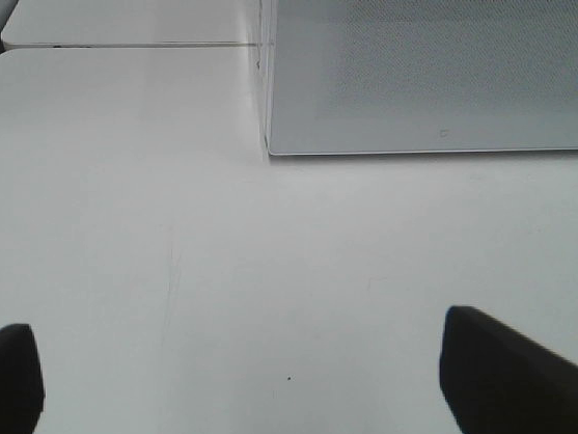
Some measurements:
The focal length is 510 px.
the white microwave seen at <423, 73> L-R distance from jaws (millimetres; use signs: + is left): -166
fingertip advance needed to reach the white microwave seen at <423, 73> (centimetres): 37.6
